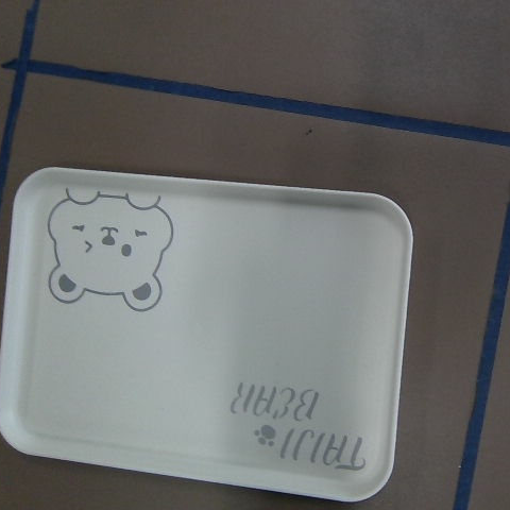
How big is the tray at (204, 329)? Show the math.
Real size ≈ 31.9 cm
Edge pixels: (5, 315), (401, 351)
Size in the image = √((401 - 5)² + (351 - 315)²) = 398 px
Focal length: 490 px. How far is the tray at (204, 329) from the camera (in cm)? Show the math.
Depth = focal length × real size / size in the image = 490 × 31.9 / 398 = 39.3 cm
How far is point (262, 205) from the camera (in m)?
0.385
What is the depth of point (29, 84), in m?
0.422
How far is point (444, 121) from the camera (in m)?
0.374
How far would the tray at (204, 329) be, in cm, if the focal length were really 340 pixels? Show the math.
Depth = focal length × real size / size in the image = 340 × 31.9 / 398 = 27.3 cm
